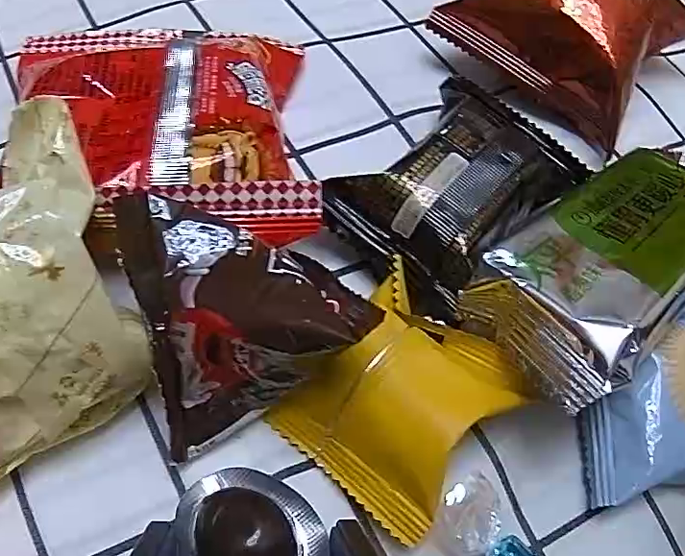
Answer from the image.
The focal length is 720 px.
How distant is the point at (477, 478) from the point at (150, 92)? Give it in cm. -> 14.0 centimetres.
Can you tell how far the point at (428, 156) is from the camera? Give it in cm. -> 19.8 centimetres.
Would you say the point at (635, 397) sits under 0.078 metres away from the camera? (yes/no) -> No.
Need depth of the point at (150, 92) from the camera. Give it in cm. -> 20.1 centimetres.
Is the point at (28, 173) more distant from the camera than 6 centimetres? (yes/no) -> Yes.
